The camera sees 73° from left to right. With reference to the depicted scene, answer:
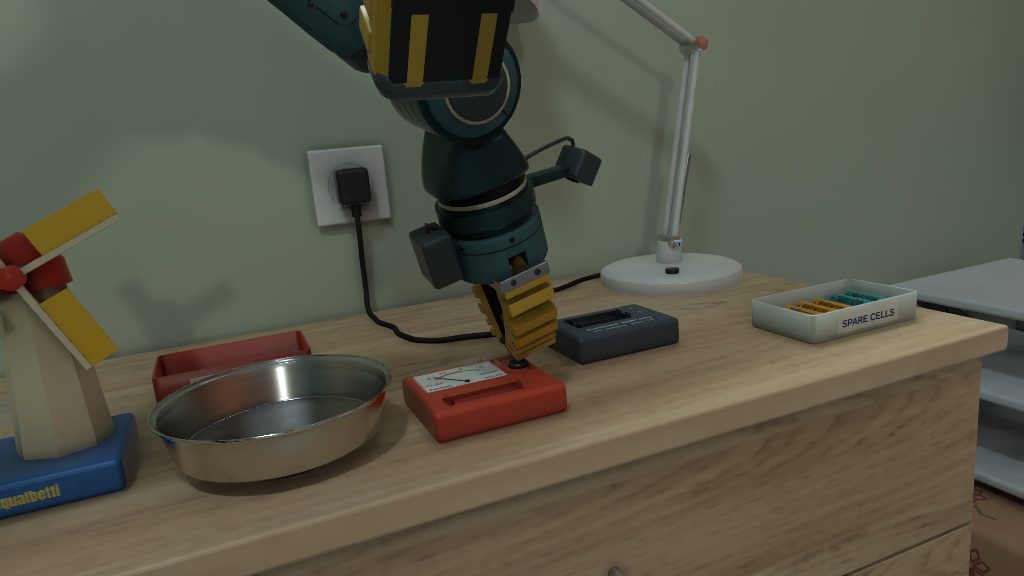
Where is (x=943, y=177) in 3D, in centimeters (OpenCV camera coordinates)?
(73.2, -18.8, 118.2)

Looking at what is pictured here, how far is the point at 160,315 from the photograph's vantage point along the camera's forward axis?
73.8 cm

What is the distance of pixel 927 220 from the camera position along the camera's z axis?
46.62 inches

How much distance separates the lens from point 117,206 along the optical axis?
0.70 metres

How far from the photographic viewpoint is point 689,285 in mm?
778

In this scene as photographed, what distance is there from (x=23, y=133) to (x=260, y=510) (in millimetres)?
507

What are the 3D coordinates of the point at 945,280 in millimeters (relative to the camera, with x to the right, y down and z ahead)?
(679, -12, 1091)

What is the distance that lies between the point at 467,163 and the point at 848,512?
1.360 ft

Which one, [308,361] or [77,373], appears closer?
[77,373]

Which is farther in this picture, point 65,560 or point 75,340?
point 75,340

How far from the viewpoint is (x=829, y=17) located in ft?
3.37

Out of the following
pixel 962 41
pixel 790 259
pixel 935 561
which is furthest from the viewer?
pixel 962 41

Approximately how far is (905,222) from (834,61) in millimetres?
312

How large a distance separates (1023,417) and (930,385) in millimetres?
784

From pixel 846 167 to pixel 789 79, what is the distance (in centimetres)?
18.1

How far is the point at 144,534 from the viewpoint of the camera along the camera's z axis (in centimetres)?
37.2

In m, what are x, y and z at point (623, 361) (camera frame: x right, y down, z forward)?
(0.092, 0.061, 0.577)

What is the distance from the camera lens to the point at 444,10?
0.16 metres

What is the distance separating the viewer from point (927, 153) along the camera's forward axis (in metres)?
1.16

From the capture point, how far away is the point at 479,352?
635 mm

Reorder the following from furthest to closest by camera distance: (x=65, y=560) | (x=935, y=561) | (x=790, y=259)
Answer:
1. (x=790, y=259)
2. (x=935, y=561)
3. (x=65, y=560)

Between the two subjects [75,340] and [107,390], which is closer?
[75,340]

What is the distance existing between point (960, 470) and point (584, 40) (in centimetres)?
62.1
